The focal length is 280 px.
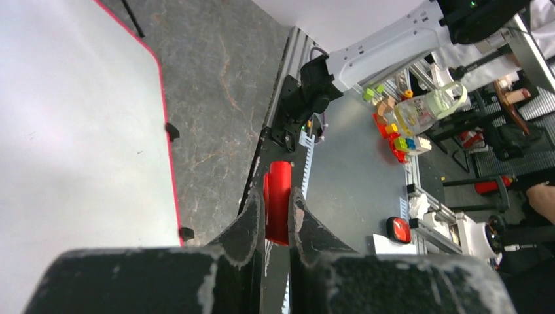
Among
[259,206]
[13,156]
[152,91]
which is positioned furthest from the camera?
[152,91]

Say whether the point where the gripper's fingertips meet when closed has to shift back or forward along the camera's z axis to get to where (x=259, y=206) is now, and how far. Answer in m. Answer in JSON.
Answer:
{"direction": "back", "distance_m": 0.035}

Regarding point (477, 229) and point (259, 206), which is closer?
point (259, 206)

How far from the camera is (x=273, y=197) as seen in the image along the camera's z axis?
0.426ft

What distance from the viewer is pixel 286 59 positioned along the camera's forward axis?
71.5 cm

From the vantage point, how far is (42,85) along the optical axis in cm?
23.3

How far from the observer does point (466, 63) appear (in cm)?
138.3

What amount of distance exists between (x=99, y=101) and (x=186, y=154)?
171mm

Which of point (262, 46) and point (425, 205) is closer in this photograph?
point (262, 46)

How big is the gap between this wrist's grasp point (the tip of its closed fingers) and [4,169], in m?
0.185

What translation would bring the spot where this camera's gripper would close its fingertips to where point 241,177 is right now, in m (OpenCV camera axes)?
(-0.069, 0.016, 0.354)

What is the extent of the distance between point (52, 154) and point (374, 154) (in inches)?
29.19

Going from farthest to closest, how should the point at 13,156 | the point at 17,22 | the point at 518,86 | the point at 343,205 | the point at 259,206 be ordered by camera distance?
the point at 518,86 → the point at 343,205 → the point at 17,22 → the point at 13,156 → the point at 259,206

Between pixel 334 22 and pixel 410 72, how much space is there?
2.120ft

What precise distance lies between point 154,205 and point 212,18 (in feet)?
1.467

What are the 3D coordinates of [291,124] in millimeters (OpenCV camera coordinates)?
(21, -73, 619)

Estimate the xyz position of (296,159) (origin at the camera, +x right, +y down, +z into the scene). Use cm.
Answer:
(3.1, 0.4, 60.3)

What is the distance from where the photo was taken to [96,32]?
0.324 meters

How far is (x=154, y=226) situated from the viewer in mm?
320

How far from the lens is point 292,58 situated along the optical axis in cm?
73.5

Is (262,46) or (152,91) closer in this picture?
(152,91)

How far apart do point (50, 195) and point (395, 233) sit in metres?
0.685

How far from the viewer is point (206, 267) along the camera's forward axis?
0.034m

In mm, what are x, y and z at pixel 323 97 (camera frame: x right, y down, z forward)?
(78, -113, 532)

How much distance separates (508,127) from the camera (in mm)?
3102

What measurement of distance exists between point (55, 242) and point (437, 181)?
3.750 feet

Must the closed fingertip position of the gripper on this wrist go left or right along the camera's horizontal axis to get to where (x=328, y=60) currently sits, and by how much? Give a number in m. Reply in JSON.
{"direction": "right", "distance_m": 0.087}
